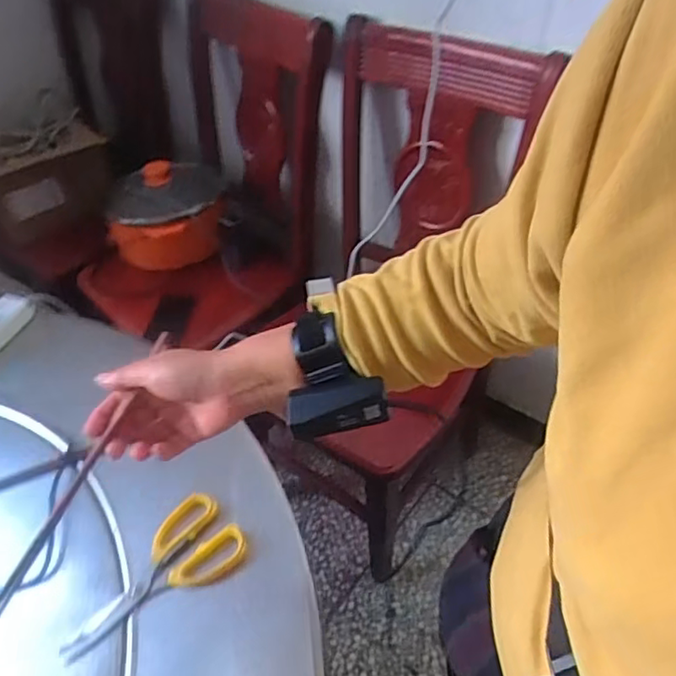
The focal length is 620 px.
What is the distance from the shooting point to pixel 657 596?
0.625ft

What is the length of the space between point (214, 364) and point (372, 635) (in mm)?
983

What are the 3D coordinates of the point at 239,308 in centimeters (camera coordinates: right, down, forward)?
(-22.3, -6.8, 139.7)

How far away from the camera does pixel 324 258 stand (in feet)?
4.968

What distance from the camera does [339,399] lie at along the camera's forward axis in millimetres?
423

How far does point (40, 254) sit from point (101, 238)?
6.04 inches

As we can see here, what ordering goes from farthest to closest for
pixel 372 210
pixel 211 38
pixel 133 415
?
pixel 372 210
pixel 211 38
pixel 133 415

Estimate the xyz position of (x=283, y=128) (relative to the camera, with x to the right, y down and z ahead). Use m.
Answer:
(-0.120, -0.464, 1.366)

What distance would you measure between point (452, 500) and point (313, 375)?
1.076 m

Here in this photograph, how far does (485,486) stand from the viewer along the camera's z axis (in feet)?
4.780

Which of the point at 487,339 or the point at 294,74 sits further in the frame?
the point at 294,74

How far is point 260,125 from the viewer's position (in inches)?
52.69

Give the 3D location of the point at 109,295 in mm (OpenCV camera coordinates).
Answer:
(-514, -96, 1389)

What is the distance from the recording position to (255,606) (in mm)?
590

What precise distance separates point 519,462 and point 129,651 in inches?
44.68

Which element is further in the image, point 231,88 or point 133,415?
point 231,88

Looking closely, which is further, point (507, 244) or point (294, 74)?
point (294, 74)

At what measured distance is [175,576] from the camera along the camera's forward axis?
0.603m

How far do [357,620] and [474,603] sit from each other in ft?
2.720

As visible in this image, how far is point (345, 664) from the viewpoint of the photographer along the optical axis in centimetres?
120.7

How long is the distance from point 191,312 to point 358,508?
565 millimetres

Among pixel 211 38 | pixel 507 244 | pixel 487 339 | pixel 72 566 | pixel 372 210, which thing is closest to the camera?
pixel 507 244

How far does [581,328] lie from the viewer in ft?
0.699
